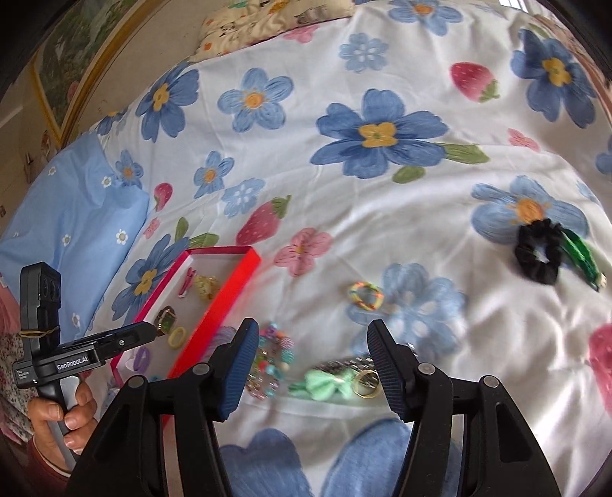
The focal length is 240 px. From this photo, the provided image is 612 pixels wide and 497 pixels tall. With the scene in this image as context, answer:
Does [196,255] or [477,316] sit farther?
[196,255]

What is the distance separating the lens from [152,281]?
17.59 inches

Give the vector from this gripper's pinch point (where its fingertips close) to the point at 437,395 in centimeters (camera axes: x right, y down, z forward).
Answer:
(4.0, 0.6, -7.1)

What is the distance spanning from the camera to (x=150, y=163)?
58.9 centimetres

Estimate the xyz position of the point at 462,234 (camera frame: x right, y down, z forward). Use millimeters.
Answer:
(160, -29, 210)

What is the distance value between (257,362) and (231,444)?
3.46 inches

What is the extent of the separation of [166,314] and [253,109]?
470 mm

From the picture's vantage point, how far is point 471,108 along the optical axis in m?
0.334

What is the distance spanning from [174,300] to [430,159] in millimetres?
505

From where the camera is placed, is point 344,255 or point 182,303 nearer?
point 344,255

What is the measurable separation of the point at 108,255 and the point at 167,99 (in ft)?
1.653

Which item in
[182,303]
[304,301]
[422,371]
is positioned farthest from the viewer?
[182,303]

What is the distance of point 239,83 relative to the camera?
0.421 metres

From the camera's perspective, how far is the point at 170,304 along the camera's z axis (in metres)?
0.367

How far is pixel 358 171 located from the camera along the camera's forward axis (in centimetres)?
37.7

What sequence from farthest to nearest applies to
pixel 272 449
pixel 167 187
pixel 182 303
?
pixel 167 187 → pixel 182 303 → pixel 272 449

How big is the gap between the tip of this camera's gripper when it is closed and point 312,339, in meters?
0.093

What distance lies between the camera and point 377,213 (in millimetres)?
288

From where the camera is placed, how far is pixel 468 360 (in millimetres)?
140

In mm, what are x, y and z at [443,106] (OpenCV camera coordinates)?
(286, -333, 364)

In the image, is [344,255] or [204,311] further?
[204,311]

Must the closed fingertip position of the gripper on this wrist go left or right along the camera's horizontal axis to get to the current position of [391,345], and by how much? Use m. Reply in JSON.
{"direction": "right", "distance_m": 0.032}

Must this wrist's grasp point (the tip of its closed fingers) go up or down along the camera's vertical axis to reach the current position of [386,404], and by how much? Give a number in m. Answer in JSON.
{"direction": "down", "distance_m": 0.070}

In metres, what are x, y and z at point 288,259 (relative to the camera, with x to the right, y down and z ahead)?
(-0.028, -0.004, 0.309)

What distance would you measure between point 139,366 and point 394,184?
1.577 feet

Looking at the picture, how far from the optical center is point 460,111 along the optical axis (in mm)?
346

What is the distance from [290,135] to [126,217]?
0.598 metres
